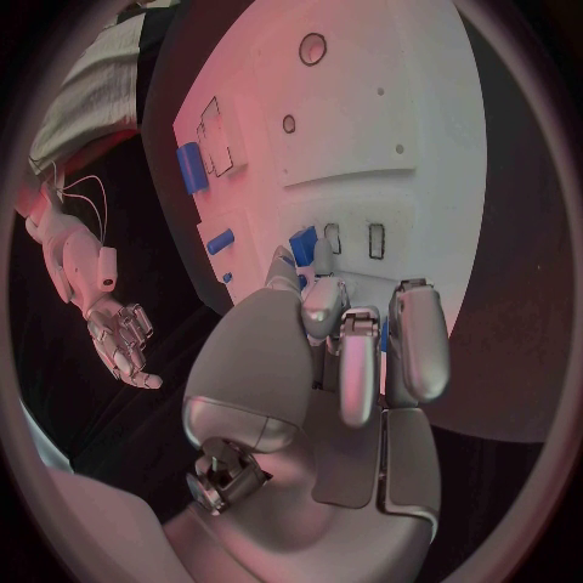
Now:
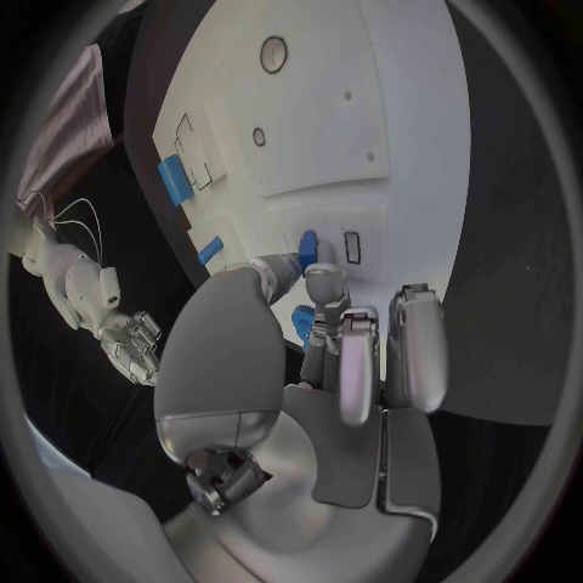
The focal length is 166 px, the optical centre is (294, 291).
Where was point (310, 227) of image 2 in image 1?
[332, 219]
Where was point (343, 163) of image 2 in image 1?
[373, 153]
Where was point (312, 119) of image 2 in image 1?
[345, 110]
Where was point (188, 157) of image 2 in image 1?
[210, 143]
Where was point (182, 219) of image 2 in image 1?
[193, 211]
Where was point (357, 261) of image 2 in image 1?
[380, 256]
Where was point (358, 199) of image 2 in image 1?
[385, 192]
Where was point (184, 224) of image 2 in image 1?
[193, 217]
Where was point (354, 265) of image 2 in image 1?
[376, 260]
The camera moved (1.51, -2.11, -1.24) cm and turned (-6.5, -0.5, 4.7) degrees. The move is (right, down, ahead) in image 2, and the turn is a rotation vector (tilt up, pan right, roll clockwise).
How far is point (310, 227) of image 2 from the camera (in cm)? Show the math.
Match in image 1: (332, 219)
Lens distortion: too large to triangulate
Estimated depth ≈ 13.5 cm
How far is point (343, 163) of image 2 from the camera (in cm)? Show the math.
Match in image 1: (373, 153)
Lens distortion: too large to triangulate
Estimated depth ≈ 9.0 cm
